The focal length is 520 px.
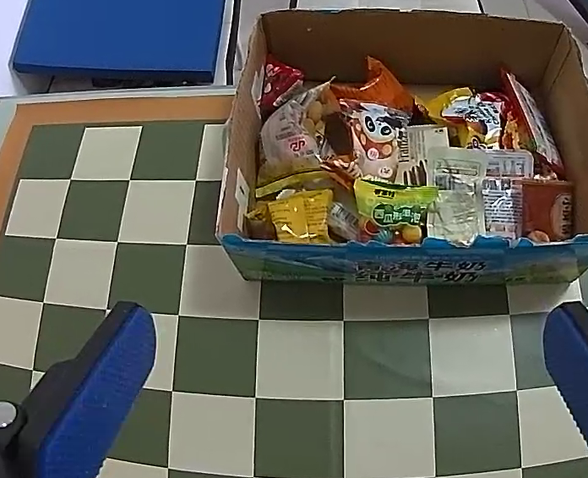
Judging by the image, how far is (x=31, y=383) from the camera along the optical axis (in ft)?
1.559

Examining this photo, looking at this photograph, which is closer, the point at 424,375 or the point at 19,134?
the point at 424,375

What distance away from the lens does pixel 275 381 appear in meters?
0.460

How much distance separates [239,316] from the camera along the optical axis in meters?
0.487

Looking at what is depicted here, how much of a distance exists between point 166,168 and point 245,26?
3.873 ft

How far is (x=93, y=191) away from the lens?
558mm

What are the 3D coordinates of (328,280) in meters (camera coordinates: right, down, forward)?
(0.031, 0.038, 0.470)

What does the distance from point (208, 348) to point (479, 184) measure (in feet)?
0.967

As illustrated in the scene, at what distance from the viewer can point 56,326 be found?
49.8 cm

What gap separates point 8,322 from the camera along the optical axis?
50.3 cm

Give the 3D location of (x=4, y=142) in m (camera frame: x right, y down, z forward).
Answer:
(-0.386, -0.111, 0.601)

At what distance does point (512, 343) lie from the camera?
1.475ft

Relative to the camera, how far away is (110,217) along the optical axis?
0.542 meters

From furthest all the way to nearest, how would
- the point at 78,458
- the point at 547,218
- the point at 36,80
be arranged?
1. the point at 36,80
2. the point at 547,218
3. the point at 78,458

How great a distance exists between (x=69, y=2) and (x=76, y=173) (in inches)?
22.79

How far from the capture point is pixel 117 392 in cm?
10.0

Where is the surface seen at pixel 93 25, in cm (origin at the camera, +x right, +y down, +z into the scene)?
(-41.4, -40.9, 92.2)

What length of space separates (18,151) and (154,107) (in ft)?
0.635

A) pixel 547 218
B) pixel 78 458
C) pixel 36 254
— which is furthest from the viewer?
pixel 36 254

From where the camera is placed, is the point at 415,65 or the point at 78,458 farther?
the point at 415,65

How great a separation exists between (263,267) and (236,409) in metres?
0.133

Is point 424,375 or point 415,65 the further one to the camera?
point 415,65

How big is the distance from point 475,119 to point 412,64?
4.17 inches
